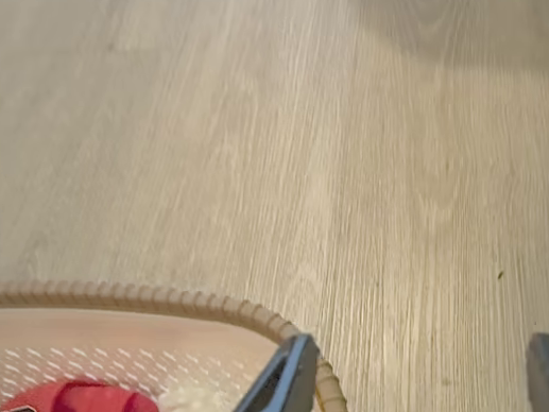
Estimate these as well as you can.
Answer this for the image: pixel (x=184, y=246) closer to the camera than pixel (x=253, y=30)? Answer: yes
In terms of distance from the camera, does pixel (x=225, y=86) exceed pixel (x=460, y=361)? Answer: yes
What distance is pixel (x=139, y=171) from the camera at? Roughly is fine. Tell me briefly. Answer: Roughly 20 inches.
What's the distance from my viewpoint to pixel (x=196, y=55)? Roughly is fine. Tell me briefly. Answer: Approximately 23 inches.
